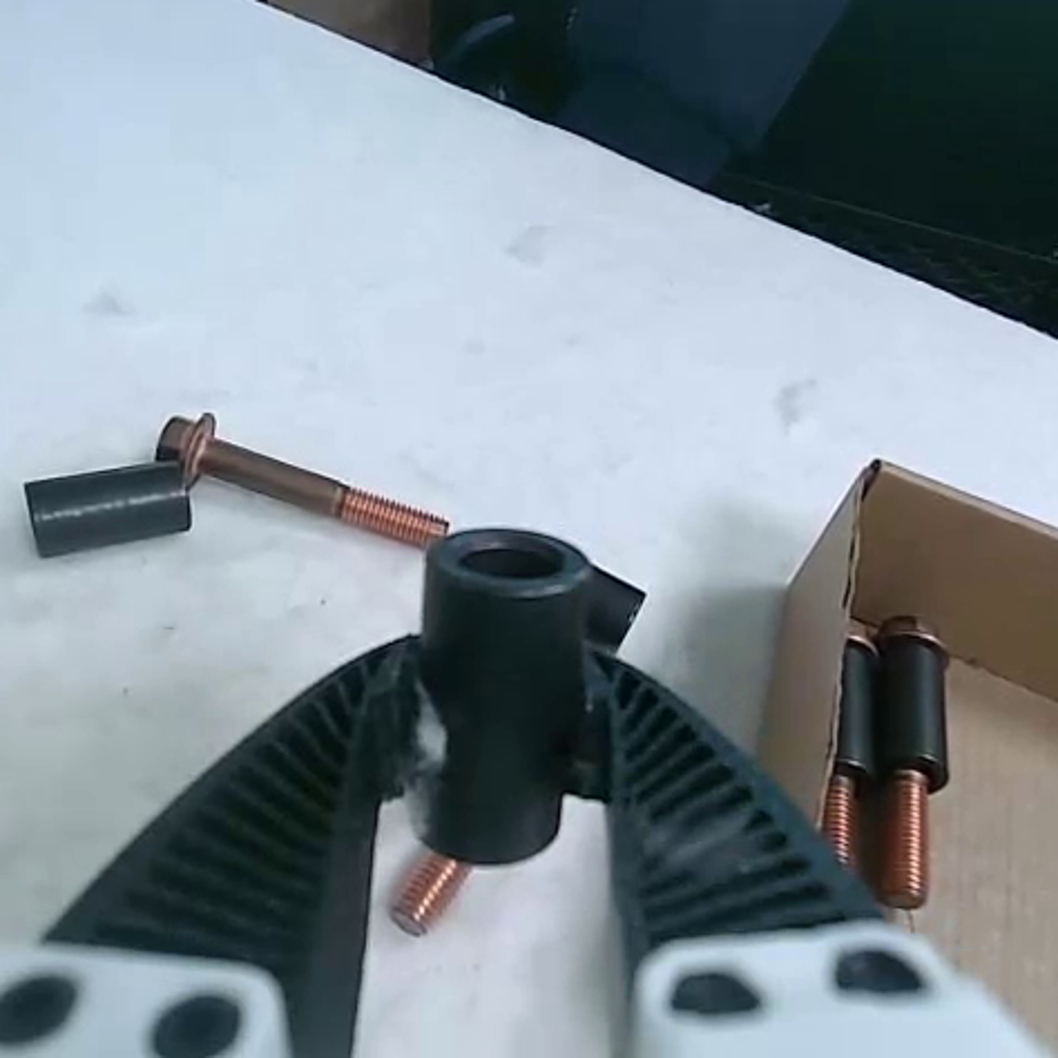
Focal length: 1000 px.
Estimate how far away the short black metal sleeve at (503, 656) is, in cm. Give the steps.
Real span ~ 4.3 cm
Edge pixels: (489, 864), (513, 530)
Span in pixels = sqrt((513 - 489)**2 + (864 - 530)**2) = 335 px
Depth = focal length * real span / span in pixels = 1000 * 4.3 / 335 = 12.8 cm
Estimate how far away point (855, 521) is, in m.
0.246
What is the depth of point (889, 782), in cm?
23.8
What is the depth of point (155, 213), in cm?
33.3
